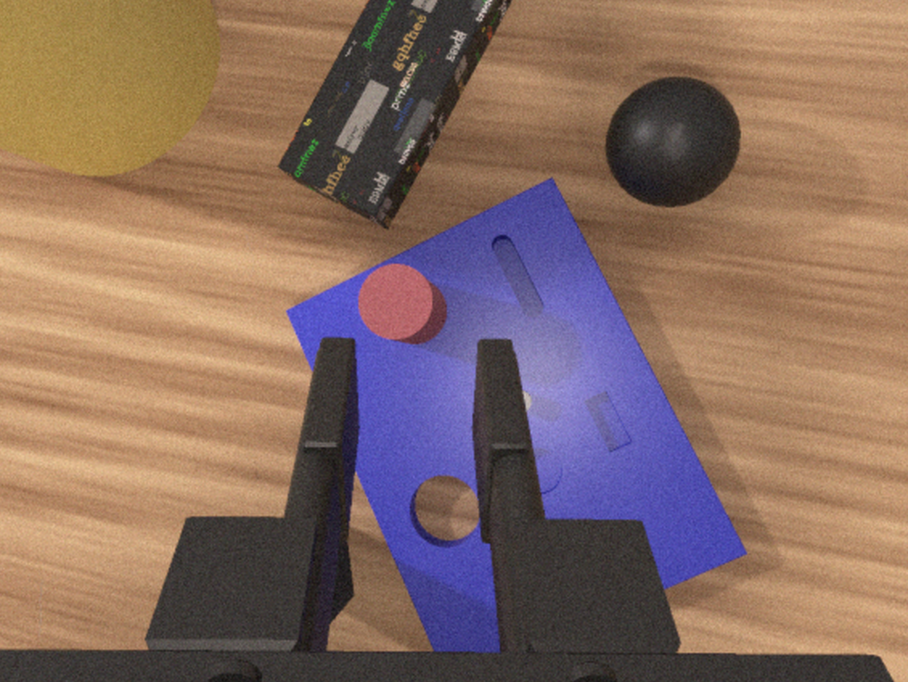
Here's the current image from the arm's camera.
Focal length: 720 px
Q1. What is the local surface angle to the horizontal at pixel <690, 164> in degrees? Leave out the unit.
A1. 37

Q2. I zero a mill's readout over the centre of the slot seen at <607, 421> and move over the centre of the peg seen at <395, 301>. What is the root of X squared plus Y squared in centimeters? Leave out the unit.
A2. 7.7

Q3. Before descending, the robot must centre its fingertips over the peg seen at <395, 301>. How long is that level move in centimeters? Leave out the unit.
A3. 3.3

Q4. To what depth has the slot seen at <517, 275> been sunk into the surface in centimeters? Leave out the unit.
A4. 0.9

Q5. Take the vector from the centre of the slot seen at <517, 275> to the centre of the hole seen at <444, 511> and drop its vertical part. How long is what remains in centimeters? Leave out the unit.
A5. 8.6

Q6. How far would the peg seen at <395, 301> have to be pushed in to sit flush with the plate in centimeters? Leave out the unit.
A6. 3.6

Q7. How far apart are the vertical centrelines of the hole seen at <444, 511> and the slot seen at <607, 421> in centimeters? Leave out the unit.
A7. 6.4

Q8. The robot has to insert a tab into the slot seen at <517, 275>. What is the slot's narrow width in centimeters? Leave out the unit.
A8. 0.8

